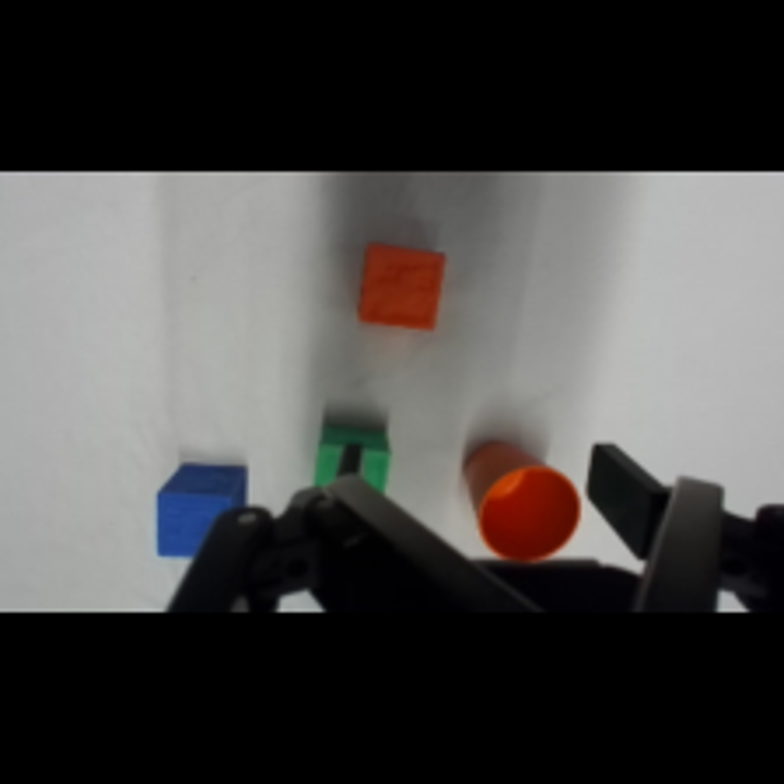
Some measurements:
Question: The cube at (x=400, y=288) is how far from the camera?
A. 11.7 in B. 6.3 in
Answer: A

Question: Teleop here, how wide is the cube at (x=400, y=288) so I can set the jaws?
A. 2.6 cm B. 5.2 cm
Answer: B

